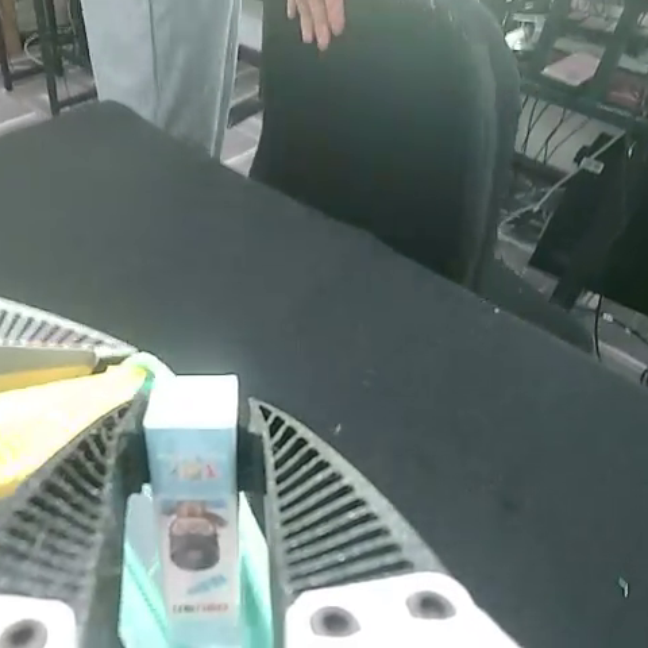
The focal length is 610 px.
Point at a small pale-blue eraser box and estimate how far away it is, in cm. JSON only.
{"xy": [191, 501], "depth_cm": 12.1}
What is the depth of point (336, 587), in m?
0.078
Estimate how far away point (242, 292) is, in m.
0.544
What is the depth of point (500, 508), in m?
0.406
